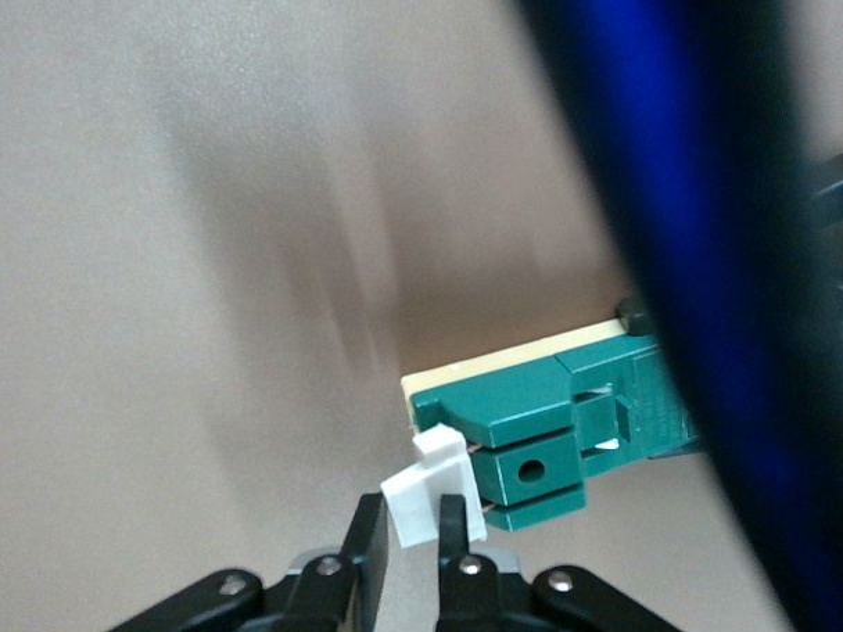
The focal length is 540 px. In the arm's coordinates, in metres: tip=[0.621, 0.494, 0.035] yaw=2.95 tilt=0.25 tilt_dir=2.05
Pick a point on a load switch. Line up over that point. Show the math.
Load switch: at (555, 430)
Where the gripper would land: (411, 530)
Gap right in the picture ~ 0.045 m
Gap up in the picture ~ 0.028 m
Picture right, in the arm's axes = (cos(yaw), sin(yaw)) = (cos(2.95), sin(2.95)) = (-0.982, 0.190)
Picture up, in the arm's axes = (-sin(yaw), cos(yaw)) = (-0.190, -0.982)
Move = gap right * picture right + gap up * picture up = 0.045 * (-0.982, 0.190) + 0.028 * (-0.190, -0.982) = (-0.050, -0.019) m
Target = tip + move = (0.621, 0.494) + (-0.050, -0.019) = (0.571, 0.475) m
Distance to move = sqrt((-0.050)**2 + (-0.019)**2) = 0.053 m
Lined up before the move (within 0.02 m)? 0.053 >= 0.02, so no
